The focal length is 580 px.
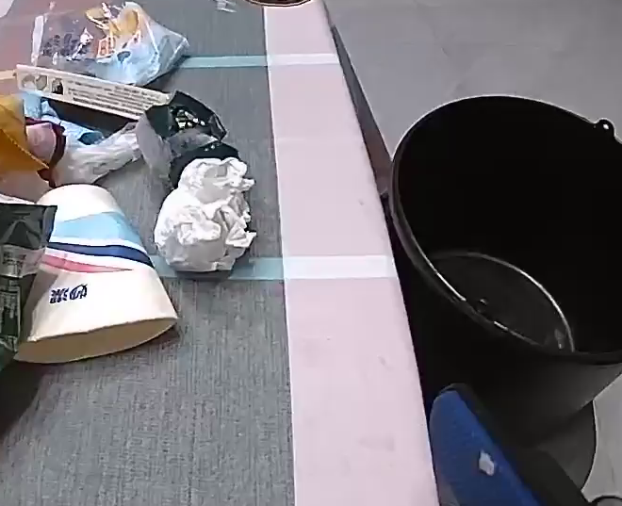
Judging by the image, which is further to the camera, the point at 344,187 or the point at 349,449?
the point at 344,187

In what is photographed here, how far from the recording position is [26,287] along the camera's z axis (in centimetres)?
25.1

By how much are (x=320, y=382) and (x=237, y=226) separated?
9.3 cm

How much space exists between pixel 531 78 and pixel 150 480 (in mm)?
1198

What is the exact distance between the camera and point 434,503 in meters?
0.26

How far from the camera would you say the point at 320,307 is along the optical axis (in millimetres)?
319

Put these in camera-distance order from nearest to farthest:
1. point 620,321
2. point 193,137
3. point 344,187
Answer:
point 193,137 < point 344,187 < point 620,321

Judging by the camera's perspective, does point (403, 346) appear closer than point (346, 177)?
Yes

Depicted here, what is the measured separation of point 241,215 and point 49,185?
4.70 inches

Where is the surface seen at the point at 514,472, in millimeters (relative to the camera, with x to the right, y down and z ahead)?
(34, 35, 85)

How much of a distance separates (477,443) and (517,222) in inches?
17.40

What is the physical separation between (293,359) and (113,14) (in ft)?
1.05

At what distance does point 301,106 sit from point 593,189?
248mm

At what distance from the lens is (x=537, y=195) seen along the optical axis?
47.3 cm

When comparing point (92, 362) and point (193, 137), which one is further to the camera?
point (193, 137)

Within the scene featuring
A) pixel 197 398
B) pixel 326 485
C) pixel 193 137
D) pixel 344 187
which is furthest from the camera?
pixel 344 187

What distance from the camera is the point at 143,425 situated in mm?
270

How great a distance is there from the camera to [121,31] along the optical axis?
0.43 m

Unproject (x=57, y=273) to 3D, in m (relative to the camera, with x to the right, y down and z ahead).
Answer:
(-0.128, 0.011, 0.276)

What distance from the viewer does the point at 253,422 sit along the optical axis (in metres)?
0.28

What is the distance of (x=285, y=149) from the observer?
1.295ft

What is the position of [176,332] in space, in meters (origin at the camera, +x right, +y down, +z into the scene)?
(-0.071, 0.043, 0.305)

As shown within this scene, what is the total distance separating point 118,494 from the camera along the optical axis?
24.8cm
